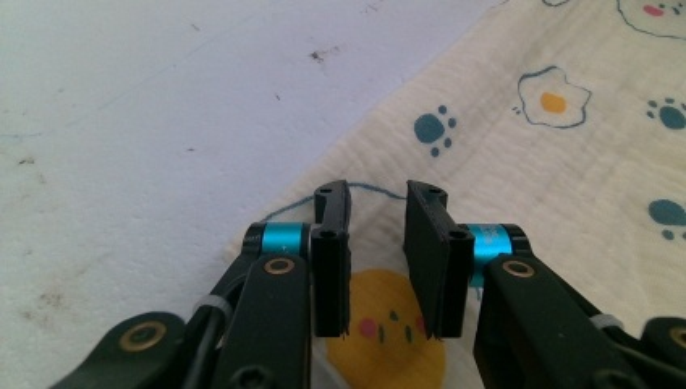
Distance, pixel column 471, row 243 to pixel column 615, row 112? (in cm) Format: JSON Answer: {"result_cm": 10.5}
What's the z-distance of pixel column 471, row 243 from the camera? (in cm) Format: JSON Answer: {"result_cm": 7.1}
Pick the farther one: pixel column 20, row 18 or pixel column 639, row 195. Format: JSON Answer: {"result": "pixel column 20, row 18"}
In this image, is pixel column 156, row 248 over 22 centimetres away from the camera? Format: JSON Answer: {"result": false}
